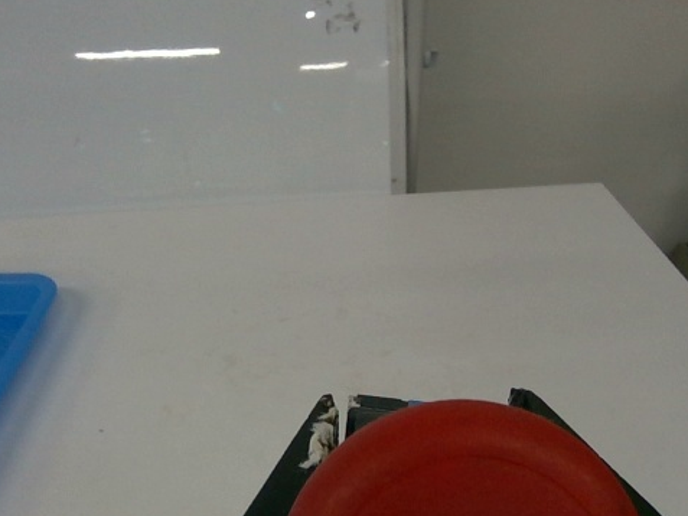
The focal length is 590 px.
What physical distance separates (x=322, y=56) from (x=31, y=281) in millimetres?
371

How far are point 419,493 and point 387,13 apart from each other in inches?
25.77

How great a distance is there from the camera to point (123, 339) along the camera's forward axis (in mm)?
507

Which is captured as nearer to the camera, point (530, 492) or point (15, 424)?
point (530, 492)

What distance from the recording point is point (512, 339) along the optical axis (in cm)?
50.1

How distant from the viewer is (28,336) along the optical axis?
46.8 cm

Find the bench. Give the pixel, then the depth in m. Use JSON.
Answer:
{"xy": [333, 314], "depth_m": 0.528}

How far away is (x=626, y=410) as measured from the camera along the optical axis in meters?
0.44

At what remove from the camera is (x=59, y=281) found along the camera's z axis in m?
0.57

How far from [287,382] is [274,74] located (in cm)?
35.8

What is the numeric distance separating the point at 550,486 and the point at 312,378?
1.377 ft

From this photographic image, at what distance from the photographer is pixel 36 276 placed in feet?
1.73

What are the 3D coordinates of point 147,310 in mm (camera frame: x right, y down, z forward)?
(-176, 49, 537)

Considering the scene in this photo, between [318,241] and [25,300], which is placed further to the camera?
[318,241]

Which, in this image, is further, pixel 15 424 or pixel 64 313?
pixel 64 313

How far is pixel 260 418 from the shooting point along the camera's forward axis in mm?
439

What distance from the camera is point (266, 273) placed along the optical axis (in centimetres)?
58.0

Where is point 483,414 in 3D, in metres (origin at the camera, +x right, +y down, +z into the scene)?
(0.016, 0.018, 0.067)
